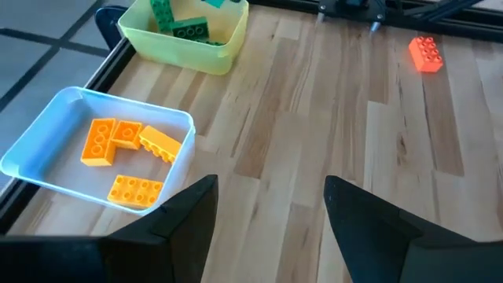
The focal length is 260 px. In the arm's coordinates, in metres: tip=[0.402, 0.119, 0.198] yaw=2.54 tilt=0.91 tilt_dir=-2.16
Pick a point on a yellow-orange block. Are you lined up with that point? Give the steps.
Yellow-orange block: at (158, 142)
Spot straight below the gripper: (265, 259)
Gap right in the image ~ -0.135 m
Gap up in the image ~ 0.133 m
Image right, in the arm's axes = (cos(yaw), sin(yaw)) = (cos(2.54), sin(2.54)) = (-0.824, 0.566)
Image up, in the arm's axes = (-sin(yaw), cos(yaw)) = (-0.566, -0.824)
Move = gap right * image right + gap up * image up = -0.135 * (-0.824, 0.566) + 0.133 * (-0.566, -0.824) = (0.036, -0.186) m
New position = tip + move = (0.402, 0.119) + (0.036, -0.186) = (0.438, -0.067) m
Distance to move = sqrt(0.036**2 + (-0.186)**2) = 0.189 m
Lined up (within 0.02 m)? 0.189 >= 0.02, so no
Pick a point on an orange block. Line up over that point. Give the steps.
Orange block: at (428, 62)
Spot straight below the gripper: (265, 259)
Gap right in the image ~ 0.276 m
Gap up in the image ~ 0.292 m
Image right, in the arm's axes = (cos(yaw), sin(yaw)) = (cos(2.54), sin(2.54)) = (-0.824, 0.566)
Image up, in the arm's axes = (-sin(yaw), cos(yaw)) = (-0.566, -0.824)
Move = gap right * image right + gap up * image up = 0.276 * (-0.824, 0.566) + 0.292 * (-0.566, -0.824) = (-0.393, -0.084) m
New position = tip + move = (0.402, 0.119) + (-0.393, -0.084) = (0.009, 0.035) m
Distance to move = sqrt((-0.393)**2 + (-0.084)**2) = 0.402 m
Lined up already (within 0.02 m)? 0.402 >= 0.02, so no
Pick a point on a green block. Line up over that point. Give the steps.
Green block: at (189, 28)
Spot straight below the gripper: (265, 259)
Gap right in the image ~ -0.124 m
Gap up in the image ~ 0.364 m
Image right, in the arm's axes = (cos(yaw), sin(yaw)) = (cos(2.54), sin(2.54)) = (-0.824, 0.566)
Image up, in the arm's axes = (-sin(yaw), cos(yaw)) = (-0.566, -0.824)
Move = gap right * image right + gap up * image up = -0.124 * (-0.824, 0.566) + 0.364 * (-0.566, -0.824) = (-0.104, -0.370) m
New position = tip + move = (0.402, 0.119) + (-0.104, -0.370) = (0.298, -0.251) m
Distance to move = sqrt((-0.104)**2 + (-0.370)**2) = 0.384 m
Lined up already (within 0.02 m)? 0.384 >= 0.02, so no
